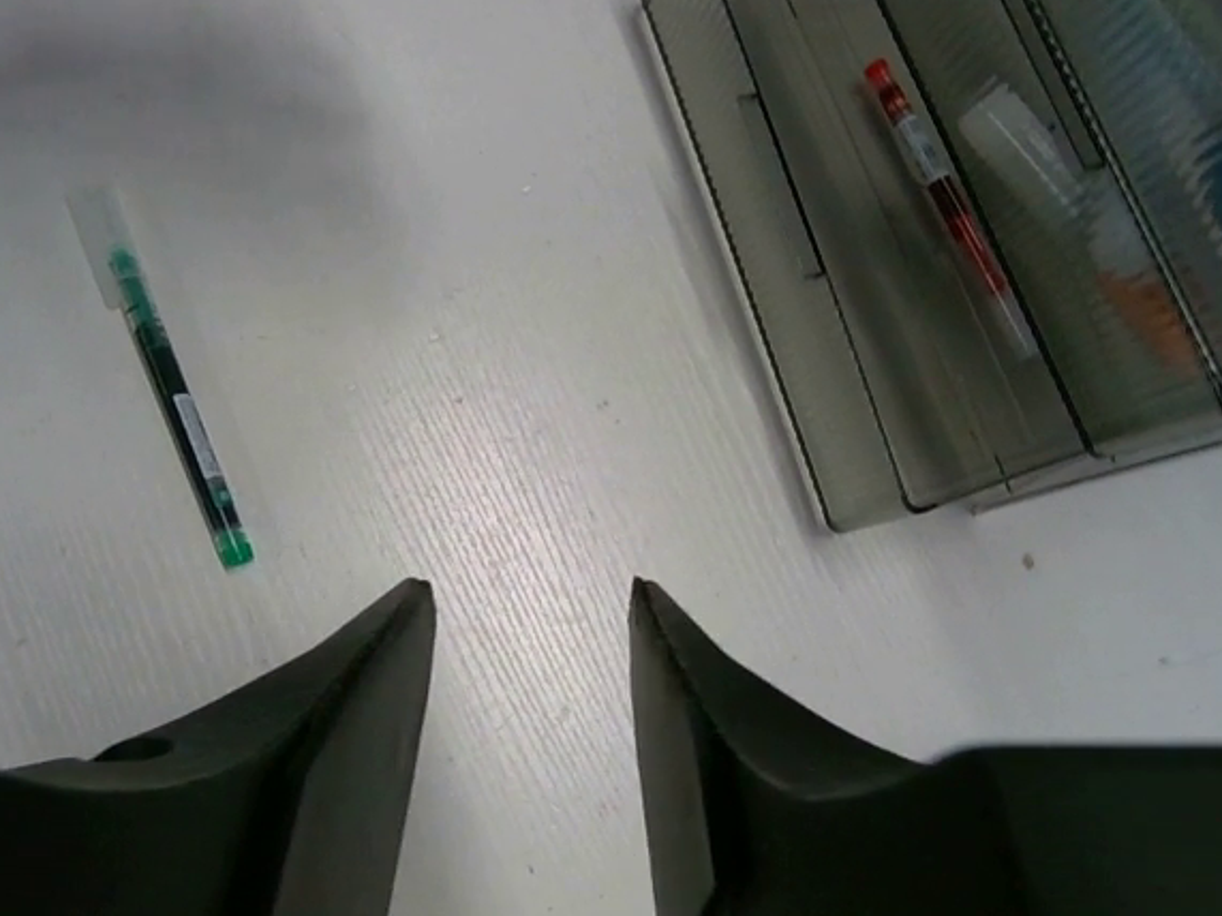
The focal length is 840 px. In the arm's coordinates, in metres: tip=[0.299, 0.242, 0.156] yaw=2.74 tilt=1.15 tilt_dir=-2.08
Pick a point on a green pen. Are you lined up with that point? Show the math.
Green pen: pixel (176, 422)
Going straight down, the gripper lands at: (451, 657)
Offset right in the image ≈ -0.094 m
Offset up in the image ≈ 0.073 m
Image right, in the arm's axes = (cos(yaw), sin(yaw)) = (cos(2.74), sin(2.74)) = (-0.920, 0.391)
Image up, in the arm's axes = (-sin(yaw), cos(yaw)) = (-0.391, -0.920)
Move = offset right × image right + offset up × image up = -0.094 × (-0.920, 0.391) + 0.073 × (-0.391, -0.920) = (0.058, -0.104) m
New position = tip + move = (0.299, 0.242) + (0.058, -0.104) = (0.357, 0.138) m
Distance to move = √(0.058² + (-0.104)²) = 0.119 m
Lined up (within 0.02 m)? 0.119 ≥ 0.02, so no
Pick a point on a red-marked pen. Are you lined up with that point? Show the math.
Red-marked pen: pixel (929, 176)
Going straight down, the gripper lands at: (451, 657)
Offset right in the image ≈ 0.190 m
Offset up in the image ≈ 0.202 m
Image right, in the arm's axes = (cos(yaw), sin(yaw)) = (cos(2.74), sin(2.74)) = (-0.920, 0.391)
Image up, in the arm's axes = (-sin(yaw), cos(yaw)) = (-0.391, -0.920)
Move = offset right × image right + offset up × image up = 0.190 × (-0.920, 0.391) + 0.202 × (-0.391, -0.920) = (-0.254, -0.112) m
New position = tip + move = (0.299, 0.242) + (-0.254, -0.112) = (0.045, 0.130) m
Distance to move = √((-0.254)² + (-0.112)²) = 0.278 m
Lined up (within 0.02 m)? 0.278 ≥ 0.02, so no
